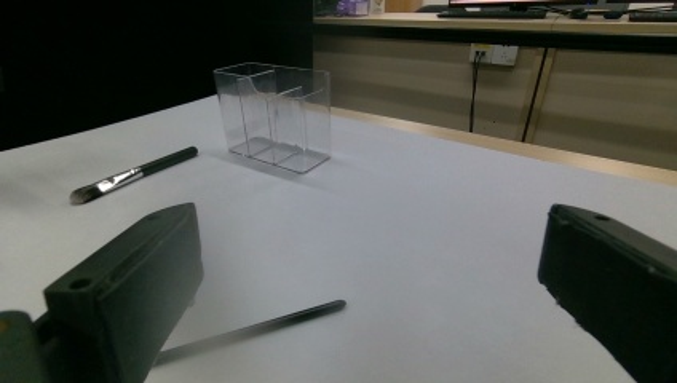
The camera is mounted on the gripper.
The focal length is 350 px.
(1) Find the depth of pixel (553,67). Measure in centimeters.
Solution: 126.2 cm
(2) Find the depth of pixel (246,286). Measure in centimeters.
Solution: 24.0 cm
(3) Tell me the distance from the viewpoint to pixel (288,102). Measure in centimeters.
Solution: 34.7 cm
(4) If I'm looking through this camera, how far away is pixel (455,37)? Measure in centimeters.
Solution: 106.1 cm
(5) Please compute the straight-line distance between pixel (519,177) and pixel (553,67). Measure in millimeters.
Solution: 1163 mm
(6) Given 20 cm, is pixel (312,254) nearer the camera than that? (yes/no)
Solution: No
